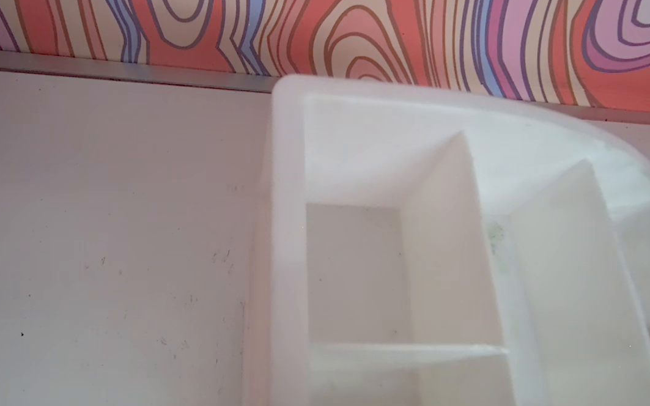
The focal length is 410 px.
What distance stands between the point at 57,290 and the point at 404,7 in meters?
0.404

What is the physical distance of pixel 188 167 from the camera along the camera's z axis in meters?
0.390

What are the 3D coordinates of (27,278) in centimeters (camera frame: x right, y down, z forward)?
(-24.8, 5.9, 31.8)

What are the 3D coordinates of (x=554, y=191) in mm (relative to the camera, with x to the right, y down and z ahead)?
(89, -4, 170)

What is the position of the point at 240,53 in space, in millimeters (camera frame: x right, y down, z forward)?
(-96, -154, 449)

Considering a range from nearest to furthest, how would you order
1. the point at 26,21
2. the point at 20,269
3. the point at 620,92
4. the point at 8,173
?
the point at 20,269, the point at 8,173, the point at 26,21, the point at 620,92

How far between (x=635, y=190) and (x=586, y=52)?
392mm

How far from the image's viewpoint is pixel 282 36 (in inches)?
17.17

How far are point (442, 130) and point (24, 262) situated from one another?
35.0 centimetres

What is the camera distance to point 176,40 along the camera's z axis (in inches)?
16.80

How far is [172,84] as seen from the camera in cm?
43.5

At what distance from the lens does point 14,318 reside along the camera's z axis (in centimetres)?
30.3

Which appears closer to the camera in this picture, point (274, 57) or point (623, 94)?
point (274, 57)

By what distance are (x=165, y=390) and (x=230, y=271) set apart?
0.103 m

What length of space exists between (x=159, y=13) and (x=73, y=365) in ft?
1.031

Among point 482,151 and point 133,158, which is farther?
point 133,158

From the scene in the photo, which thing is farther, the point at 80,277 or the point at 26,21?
the point at 26,21

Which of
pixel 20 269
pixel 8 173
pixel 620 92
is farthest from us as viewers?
pixel 620 92

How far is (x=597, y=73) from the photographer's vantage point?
1.698ft

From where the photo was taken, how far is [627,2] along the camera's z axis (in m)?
0.440

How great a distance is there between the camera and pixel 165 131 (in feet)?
1.313

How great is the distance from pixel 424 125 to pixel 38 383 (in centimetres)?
33.1

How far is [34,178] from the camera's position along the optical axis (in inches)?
13.86
